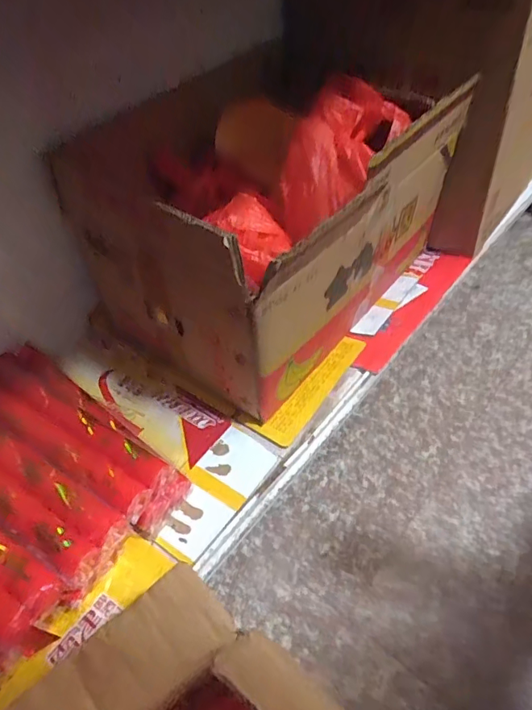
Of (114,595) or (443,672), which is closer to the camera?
(114,595)

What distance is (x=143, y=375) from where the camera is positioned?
68.5 cm

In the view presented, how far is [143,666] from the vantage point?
1.150ft

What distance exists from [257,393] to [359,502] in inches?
8.90

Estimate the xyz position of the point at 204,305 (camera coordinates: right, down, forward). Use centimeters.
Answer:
(-6.3, -5.0, 50.7)

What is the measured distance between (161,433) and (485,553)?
0.434 metres

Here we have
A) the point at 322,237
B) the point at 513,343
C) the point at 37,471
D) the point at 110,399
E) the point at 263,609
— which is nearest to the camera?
the point at 322,237

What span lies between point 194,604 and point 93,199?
40.0 centimetres

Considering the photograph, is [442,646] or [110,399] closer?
[442,646]

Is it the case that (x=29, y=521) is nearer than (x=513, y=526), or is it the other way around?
(x=29, y=521)

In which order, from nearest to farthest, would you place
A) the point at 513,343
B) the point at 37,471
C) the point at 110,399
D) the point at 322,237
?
the point at 322,237, the point at 37,471, the point at 110,399, the point at 513,343

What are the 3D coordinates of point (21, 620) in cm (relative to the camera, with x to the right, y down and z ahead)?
(-20.6, 22.5, 41.3)

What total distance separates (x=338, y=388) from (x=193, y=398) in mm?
189

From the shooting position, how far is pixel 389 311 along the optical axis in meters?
0.722

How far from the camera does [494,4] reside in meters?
0.570

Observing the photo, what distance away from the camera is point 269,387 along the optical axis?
1.899 feet

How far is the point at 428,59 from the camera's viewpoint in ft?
2.415

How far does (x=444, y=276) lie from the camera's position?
2.580 feet

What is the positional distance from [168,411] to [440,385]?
1.421 feet

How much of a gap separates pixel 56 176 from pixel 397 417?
21.97 inches

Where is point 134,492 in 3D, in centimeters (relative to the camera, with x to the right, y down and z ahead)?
(-13.2, 13.9, 49.4)

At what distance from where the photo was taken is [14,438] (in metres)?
0.530

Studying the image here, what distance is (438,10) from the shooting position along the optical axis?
587 mm
